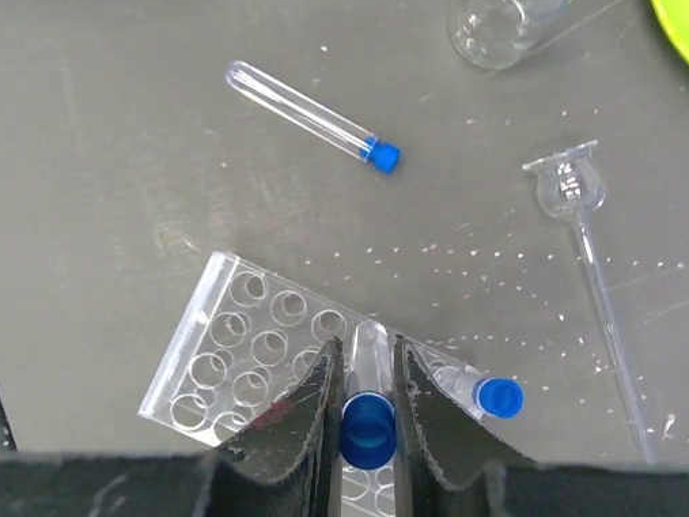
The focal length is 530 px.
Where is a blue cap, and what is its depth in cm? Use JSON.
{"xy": [368, 440], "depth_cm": 11.6}
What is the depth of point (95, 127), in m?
0.245
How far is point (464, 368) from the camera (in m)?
0.263
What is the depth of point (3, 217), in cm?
24.3
